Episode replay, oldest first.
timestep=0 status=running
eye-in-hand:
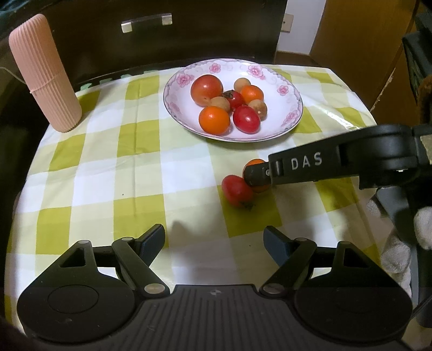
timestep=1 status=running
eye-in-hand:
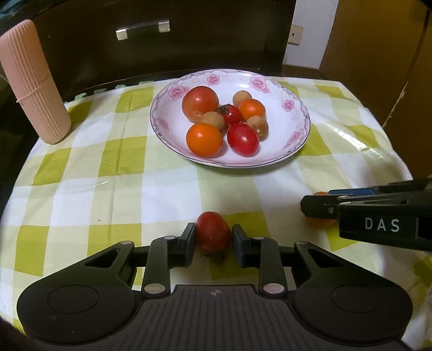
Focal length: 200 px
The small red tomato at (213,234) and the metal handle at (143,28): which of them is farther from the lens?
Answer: The metal handle is more distant.
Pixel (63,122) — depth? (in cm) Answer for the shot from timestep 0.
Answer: Roughly 22.7 cm from the viewpoint.
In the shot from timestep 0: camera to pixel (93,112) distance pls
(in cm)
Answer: I'd say 26.5 cm.
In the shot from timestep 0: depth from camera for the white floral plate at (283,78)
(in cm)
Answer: It's 26.5 cm away.
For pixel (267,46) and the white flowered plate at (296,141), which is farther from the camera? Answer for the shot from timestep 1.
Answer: Pixel (267,46) is the more distant one.
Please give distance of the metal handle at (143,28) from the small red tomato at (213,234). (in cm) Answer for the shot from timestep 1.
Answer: Estimated: 33.0 cm.
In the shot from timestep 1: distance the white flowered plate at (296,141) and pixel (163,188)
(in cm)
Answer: I get 14.4 cm.
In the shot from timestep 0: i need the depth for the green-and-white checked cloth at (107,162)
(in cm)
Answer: About 22.1 cm from the camera.
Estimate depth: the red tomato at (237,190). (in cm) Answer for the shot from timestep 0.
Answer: Maybe 18.9 cm.
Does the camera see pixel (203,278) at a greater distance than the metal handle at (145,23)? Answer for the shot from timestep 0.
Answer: no
